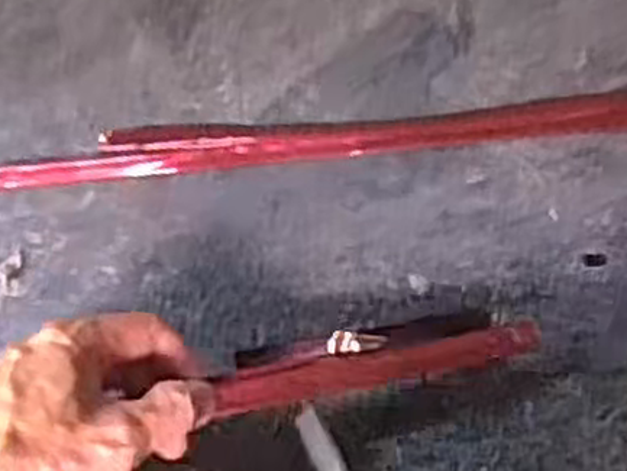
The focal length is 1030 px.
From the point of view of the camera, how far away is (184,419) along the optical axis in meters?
0.436

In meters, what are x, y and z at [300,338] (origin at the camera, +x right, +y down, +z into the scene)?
(-0.006, 0.052, 0.543)

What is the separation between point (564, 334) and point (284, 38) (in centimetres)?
22.5

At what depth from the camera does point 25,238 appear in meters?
0.562

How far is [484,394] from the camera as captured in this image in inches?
20.65

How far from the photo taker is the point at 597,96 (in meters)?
0.564

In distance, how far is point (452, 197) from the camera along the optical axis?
554 mm

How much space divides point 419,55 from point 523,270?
136mm

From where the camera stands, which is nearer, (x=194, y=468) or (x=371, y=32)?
(x=194, y=468)

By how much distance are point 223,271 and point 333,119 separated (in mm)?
105

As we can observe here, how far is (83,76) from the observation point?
584 mm

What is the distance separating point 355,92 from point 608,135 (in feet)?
0.470

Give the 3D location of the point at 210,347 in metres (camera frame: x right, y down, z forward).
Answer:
(-0.052, 0.056, 0.544)

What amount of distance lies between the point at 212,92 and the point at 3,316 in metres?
0.162

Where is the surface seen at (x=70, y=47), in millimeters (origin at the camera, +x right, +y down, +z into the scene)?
(-139, -108, 590)

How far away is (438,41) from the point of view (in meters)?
0.578

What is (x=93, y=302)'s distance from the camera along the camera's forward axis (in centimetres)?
55.3

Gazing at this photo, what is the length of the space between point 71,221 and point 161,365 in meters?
0.140

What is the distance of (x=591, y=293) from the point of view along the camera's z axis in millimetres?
533
